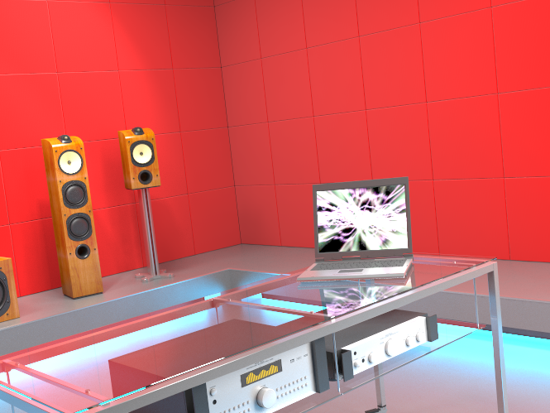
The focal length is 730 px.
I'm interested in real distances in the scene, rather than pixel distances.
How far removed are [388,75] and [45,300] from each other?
270 centimetres

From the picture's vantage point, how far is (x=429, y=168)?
479 centimetres

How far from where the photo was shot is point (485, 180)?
4.51 meters

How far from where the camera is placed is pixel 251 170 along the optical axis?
6052mm

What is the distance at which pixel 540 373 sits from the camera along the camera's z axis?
324 centimetres

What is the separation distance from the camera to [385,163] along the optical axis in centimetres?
504

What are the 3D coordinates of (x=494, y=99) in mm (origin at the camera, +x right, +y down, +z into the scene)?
(1295, -631, 4386)

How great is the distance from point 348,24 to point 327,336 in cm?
340

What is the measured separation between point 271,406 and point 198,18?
4697 mm

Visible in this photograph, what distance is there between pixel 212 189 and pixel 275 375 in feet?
14.2

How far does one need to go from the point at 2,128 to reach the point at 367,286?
3.47 meters

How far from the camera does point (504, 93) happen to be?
4.34m

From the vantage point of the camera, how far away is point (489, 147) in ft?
14.6

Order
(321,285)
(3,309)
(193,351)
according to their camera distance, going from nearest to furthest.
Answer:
(193,351) → (321,285) → (3,309)

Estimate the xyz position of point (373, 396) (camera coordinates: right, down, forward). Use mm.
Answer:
(424, 820, 3169)

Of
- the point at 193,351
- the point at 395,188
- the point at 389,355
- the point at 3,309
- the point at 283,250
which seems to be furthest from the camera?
the point at 283,250

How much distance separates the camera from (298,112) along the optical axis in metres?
5.56

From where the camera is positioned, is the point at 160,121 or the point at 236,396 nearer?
the point at 236,396

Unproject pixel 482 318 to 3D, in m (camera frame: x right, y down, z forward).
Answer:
(1.05, 0.56, 3.73)

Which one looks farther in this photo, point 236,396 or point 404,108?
point 404,108

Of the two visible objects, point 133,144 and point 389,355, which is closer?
point 389,355

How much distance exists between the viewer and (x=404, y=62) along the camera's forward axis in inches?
189

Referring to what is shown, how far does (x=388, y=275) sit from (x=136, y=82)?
12.4 ft
